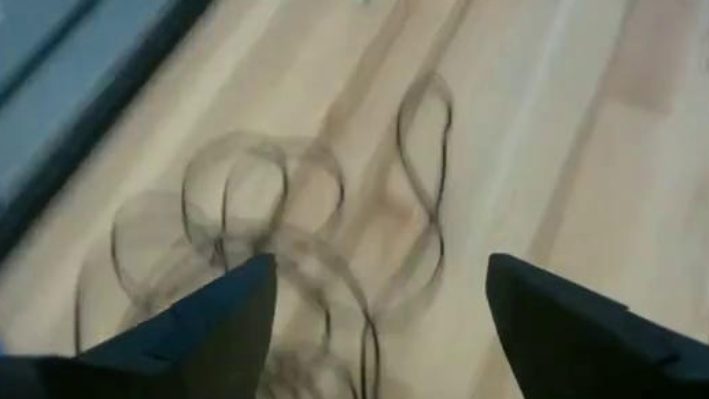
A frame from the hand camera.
Q: Please report the distance between the lens and the spot at pixel (705,294). No need to be exact.
A: approximately 0.27 metres
Q: Estimate how far from the lens the spot at pixel (187,342) is. No need to be exact.
A: approximately 0.06 metres
Q: Measure how far the spot at pixel (353,11) and the spot at pixel (302,8) are from each other. No need to be exact.
A: approximately 0.04 metres
